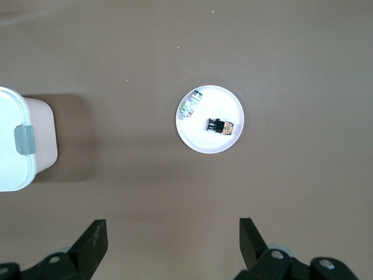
What's the z-distance of the orange switch at (219, 125) from the camera? Write numbers in words.

Sixty-two centimetres

Distance of the spot at (276, 57) from camera < 100 centimetres?

Yep

How far away does the spot at (47, 219) sit from the point where this was shot? Write numbers in words.

Sixty-nine centimetres

At what distance from the camera does the spot at (332, 135) appear? Write numbers in words.

Sixty-two centimetres

Checking: how far is the spot at (110, 230) from my camera right now? Write numbers in words.

Sixty-nine centimetres

What's the distance from my viewpoint to the spot at (331, 47)? Write numbers in words.

Fifty-nine centimetres

How far does the spot at (293, 160) lie from the point of view of this shot? Write numbers in words.

Sixty-four centimetres

I need the actual distance from the spot at (47, 219) to the spot at (332, 135), not the on-screen one. Write numbers in words.

Eighty-eight centimetres

